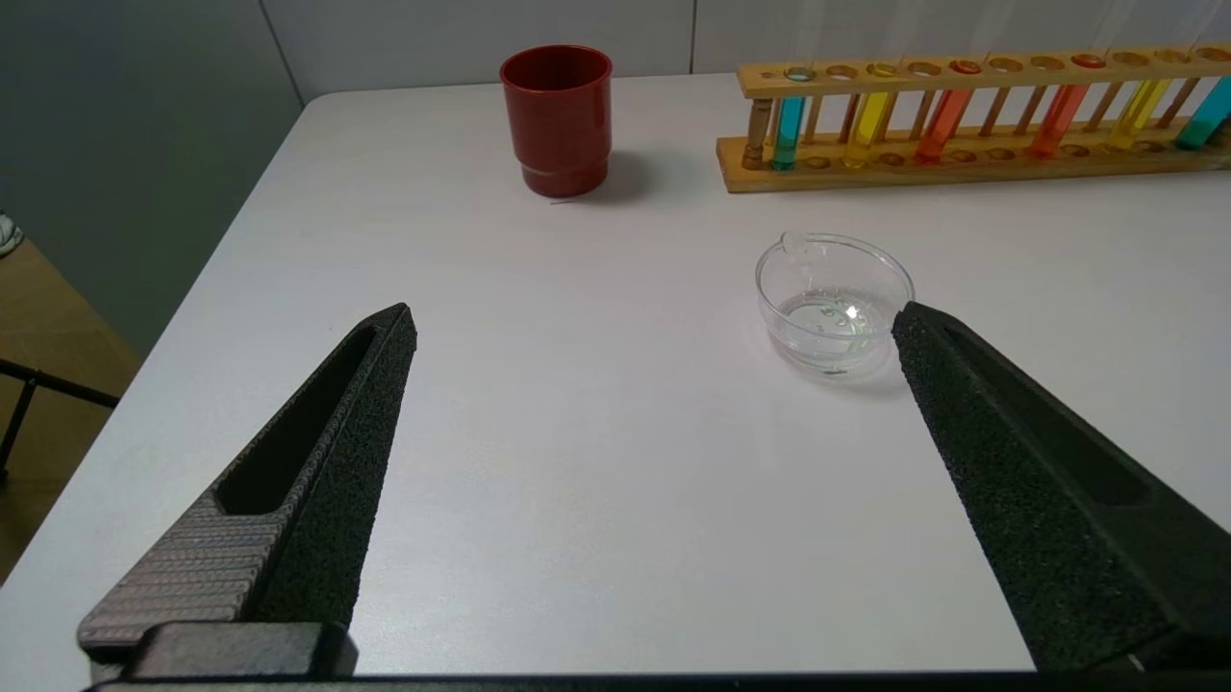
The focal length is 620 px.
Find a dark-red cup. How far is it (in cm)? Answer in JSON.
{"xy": [558, 75], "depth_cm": 48.7}
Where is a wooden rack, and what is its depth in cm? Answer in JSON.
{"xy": [985, 150], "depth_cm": 49.2}
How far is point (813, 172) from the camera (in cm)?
48.0
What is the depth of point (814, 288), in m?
0.403
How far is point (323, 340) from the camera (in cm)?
39.0
